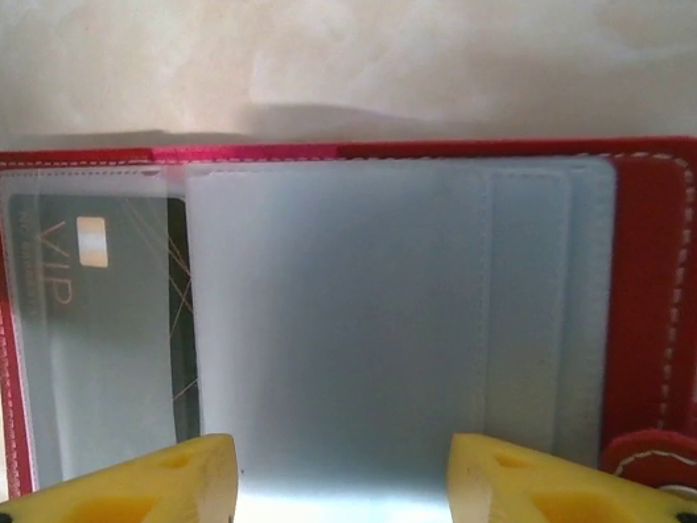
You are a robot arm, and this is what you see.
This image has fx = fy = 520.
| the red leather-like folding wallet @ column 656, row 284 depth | 3.1 in |
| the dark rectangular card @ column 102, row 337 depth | 4.7 in |
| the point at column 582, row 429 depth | 3.4 in |
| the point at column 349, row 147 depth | 3.7 in |
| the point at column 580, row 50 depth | 3.1 in |
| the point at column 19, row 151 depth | 5.1 in |
